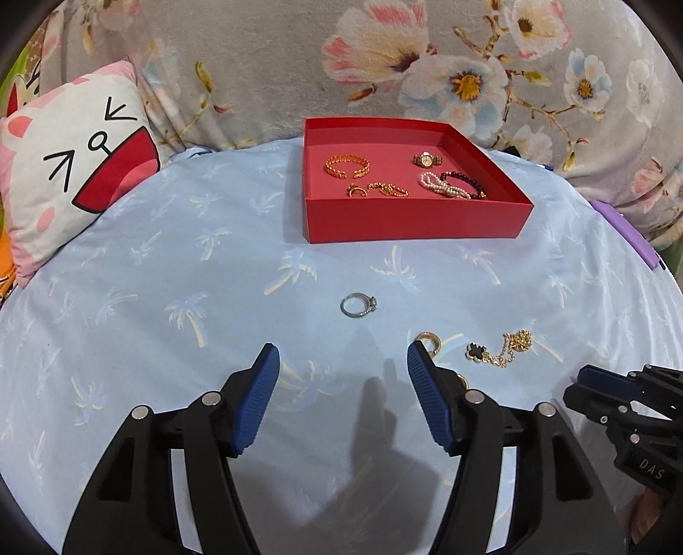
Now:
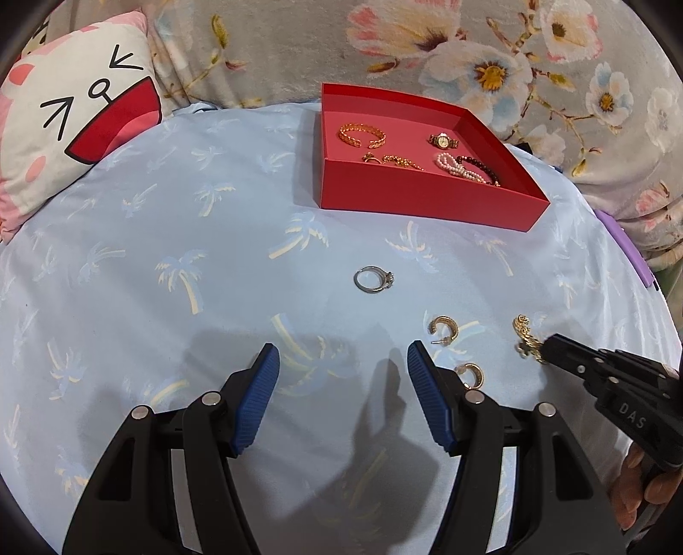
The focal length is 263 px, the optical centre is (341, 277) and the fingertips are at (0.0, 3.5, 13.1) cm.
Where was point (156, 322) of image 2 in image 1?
[169, 356]
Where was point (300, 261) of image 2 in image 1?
[291, 295]
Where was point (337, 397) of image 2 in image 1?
[328, 412]
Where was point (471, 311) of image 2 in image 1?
[454, 325]
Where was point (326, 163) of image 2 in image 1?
[310, 203]
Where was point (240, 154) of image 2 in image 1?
[234, 198]
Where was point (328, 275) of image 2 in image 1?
[317, 305]
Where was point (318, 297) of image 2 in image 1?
[308, 326]
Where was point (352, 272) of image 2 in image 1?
[339, 300]
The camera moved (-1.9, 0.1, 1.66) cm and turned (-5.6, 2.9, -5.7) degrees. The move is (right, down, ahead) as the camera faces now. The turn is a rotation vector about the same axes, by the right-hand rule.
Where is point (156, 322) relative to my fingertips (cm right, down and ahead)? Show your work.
Same point in image 1: (169, 356)
Lens distortion: too large to triangulate
Depth: about 12.3 cm
Right of the camera: about -10.7 cm
Down from the camera: about 2.7 cm
Offset = (right, down, depth) - fingertips = (-10.7, 2.7, 12.3) - (0.0, 3.5, 13.1) = (-10.7, -0.8, -0.8) cm
Between the fingers? no
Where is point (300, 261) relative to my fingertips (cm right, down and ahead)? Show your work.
Same point in image 1: (291, 295)
Lens distortion: small
Without the rotation = (291, 295) rotated by (5.6, -2.9, 5.7) degrees = (277, 264)
Parallax in x = 277 - 300 = -23 px
Pixels from centre = 277 - 341 = -64 px
Depth = (focal length * move right - pixels from centre * move ahead) / parallax = (263 * (-1.9) - (-64) * 1.66) / (-23) = (-499.7 - (-106.24)) / (-23) = -393.46 / (-23) = 17.1 cm
Right of the camera = (x - centre x) * depth / focal length = (300 - 341) * 17.1 / 263 = -2.7 cm
Down from the camera = (y - centre y) * depth / focal length = (261 - 277) * 17.1 / 263 = -1.0 cm
Offset = (right, down, depth) - fingertips = (-2.7, -1.0, 17.1) - (0.0, 3.5, 13.1) = (-2.7, -4.5, 4.0) cm
Between the fingers? no
